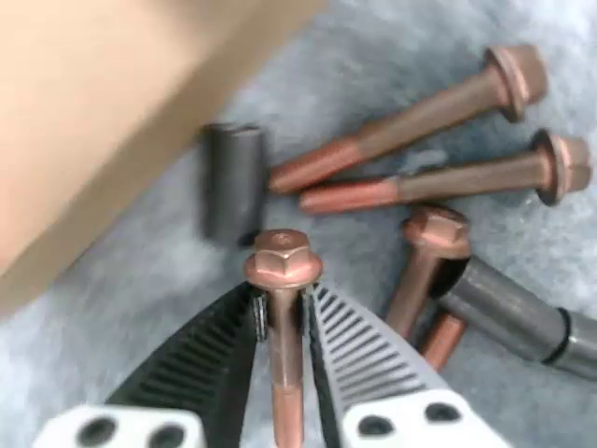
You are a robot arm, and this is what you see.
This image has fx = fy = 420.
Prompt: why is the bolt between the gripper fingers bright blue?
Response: it isn't blue, it's a coppery brown colour.

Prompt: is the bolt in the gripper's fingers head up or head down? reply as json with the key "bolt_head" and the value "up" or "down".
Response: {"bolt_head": "up"}

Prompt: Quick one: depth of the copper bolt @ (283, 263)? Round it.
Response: 10 cm

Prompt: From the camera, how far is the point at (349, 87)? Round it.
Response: 12 cm

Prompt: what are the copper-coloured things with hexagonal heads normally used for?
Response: they're bolts, used to fasten parts tightly together.

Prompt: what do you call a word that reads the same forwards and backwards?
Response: a palindrome

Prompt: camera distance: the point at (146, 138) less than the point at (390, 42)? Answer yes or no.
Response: yes

